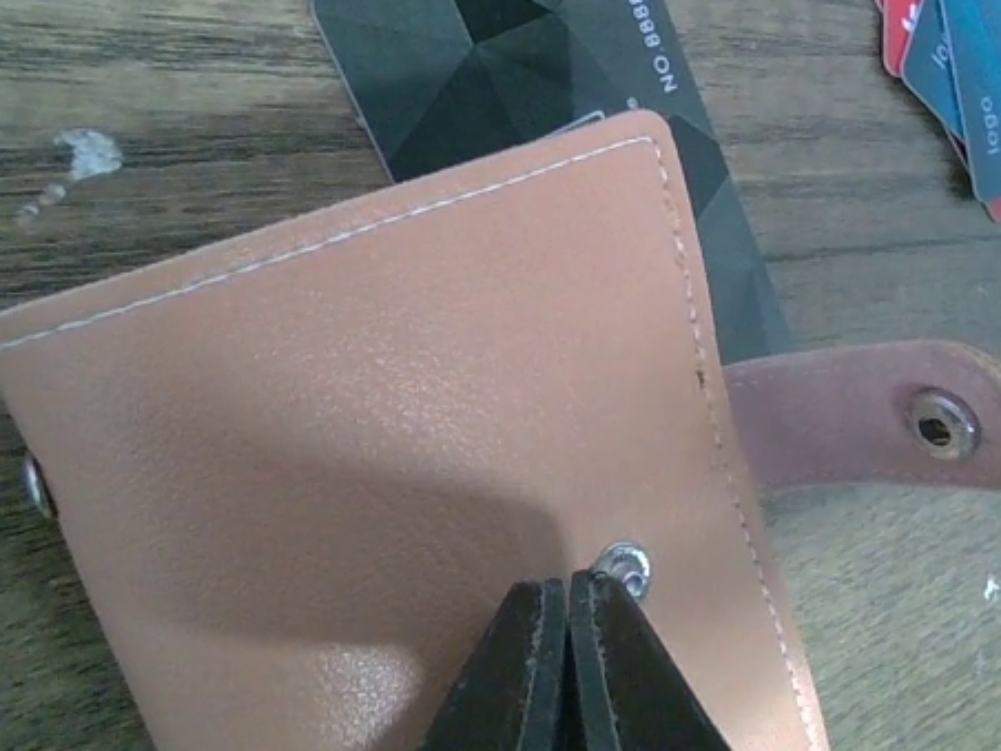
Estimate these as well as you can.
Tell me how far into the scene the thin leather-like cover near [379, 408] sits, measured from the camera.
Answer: approximately 3.4 in
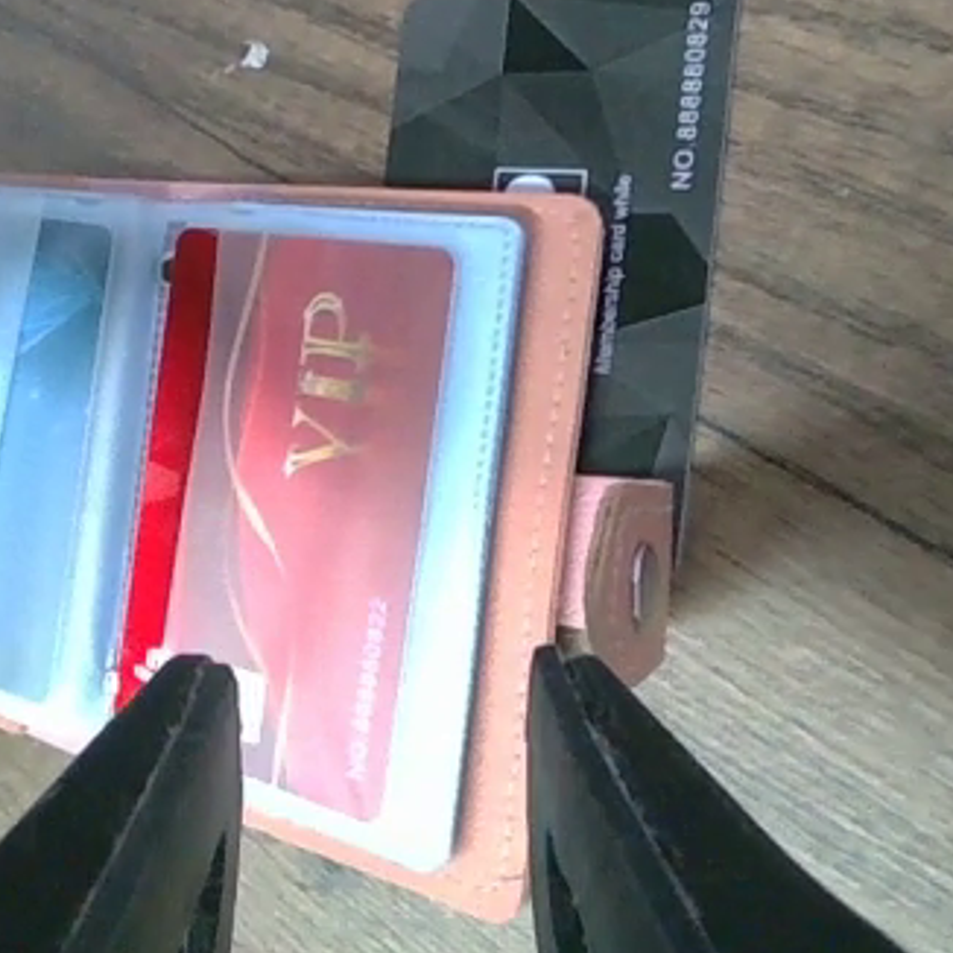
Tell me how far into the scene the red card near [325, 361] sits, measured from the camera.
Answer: approximately 7.0 in
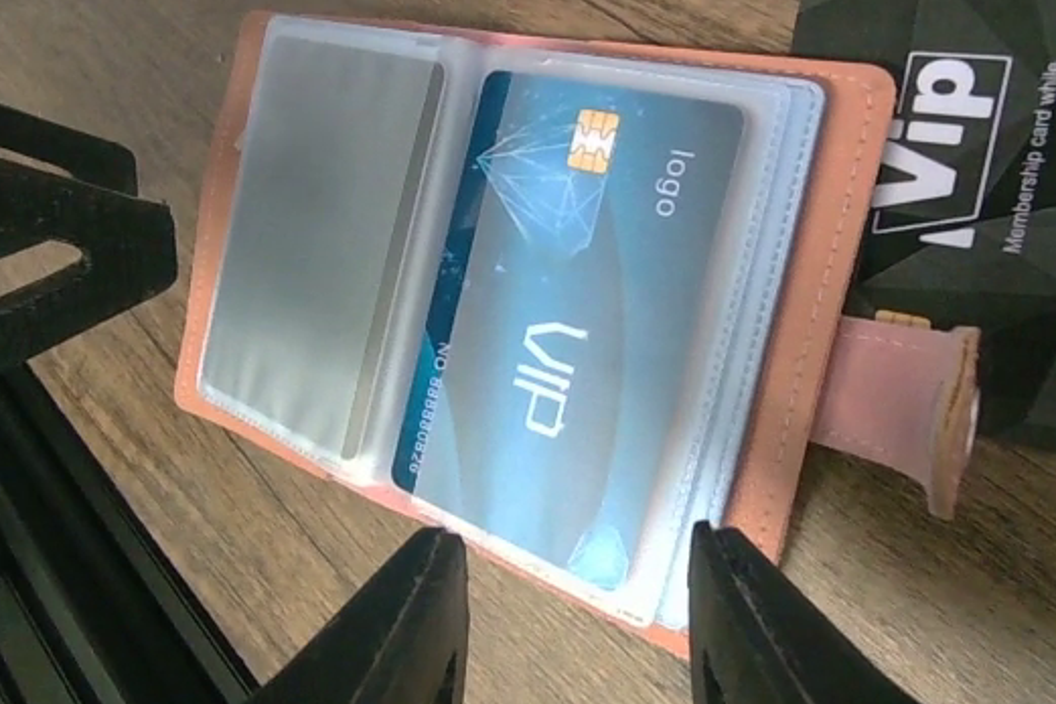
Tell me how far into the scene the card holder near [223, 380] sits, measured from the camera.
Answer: approximately 7.4 in
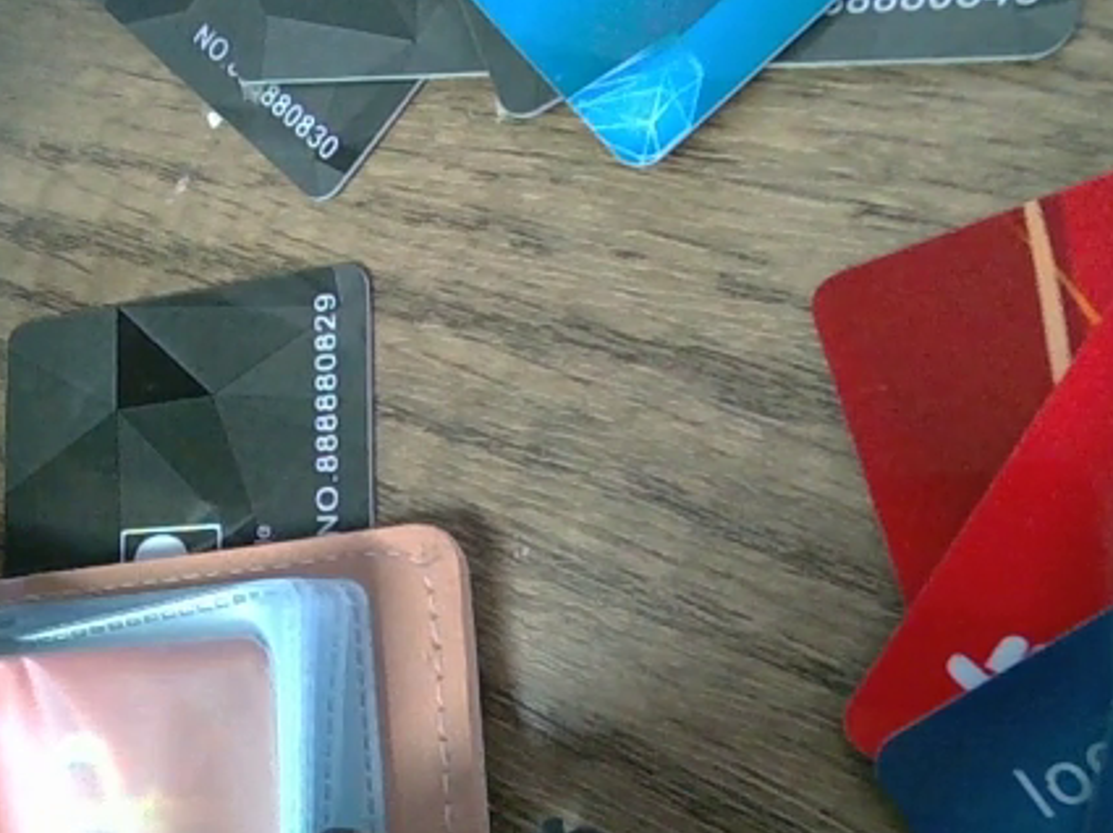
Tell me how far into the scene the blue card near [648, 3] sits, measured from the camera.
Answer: approximately 3.8 in
